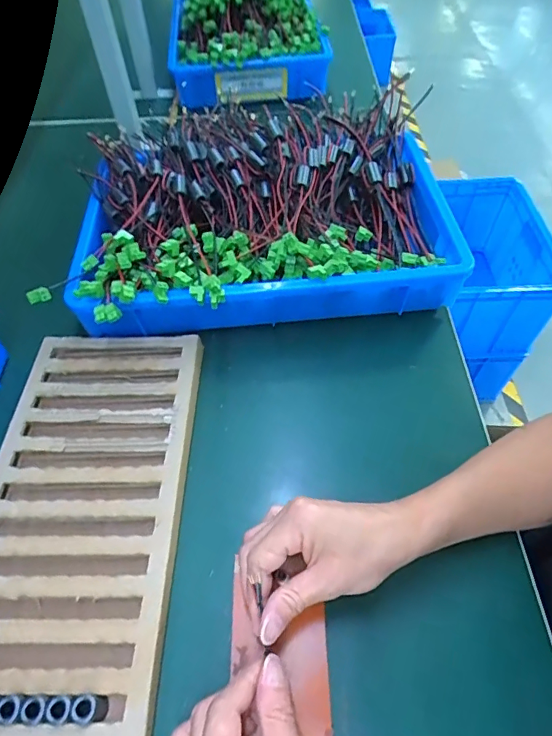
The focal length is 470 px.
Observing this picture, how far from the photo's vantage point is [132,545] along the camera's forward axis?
387mm

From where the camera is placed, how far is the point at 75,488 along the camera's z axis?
1.385ft

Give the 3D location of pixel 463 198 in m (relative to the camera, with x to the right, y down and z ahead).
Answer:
(0.453, -0.410, 1.127)

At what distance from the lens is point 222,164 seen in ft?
1.80

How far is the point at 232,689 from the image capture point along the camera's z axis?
11.55 inches

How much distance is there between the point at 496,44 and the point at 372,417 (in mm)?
1746

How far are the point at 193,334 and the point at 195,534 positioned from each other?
0.21 metres

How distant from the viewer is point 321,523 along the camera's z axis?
0.32m

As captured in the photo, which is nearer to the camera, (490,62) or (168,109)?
(168,109)

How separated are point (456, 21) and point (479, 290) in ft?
4.54

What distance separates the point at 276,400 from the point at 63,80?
2.084ft

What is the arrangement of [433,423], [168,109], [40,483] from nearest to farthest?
1. [40,483]
2. [433,423]
3. [168,109]

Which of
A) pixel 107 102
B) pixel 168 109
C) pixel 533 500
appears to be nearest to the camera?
pixel 533 500

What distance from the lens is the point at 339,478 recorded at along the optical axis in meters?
0.45

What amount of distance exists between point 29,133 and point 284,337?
633mm

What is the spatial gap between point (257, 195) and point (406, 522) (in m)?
0.39

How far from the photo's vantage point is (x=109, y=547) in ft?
1.27

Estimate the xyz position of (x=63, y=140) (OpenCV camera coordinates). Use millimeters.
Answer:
(-327, -349, 717)

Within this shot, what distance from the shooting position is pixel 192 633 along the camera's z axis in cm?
36.3

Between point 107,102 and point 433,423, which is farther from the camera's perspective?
point 107,102

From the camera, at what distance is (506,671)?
0.35 m

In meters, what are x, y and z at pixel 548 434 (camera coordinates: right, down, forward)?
(0.225, 0.055, 0.385)

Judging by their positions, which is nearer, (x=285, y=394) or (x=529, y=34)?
(x=285, y=394)
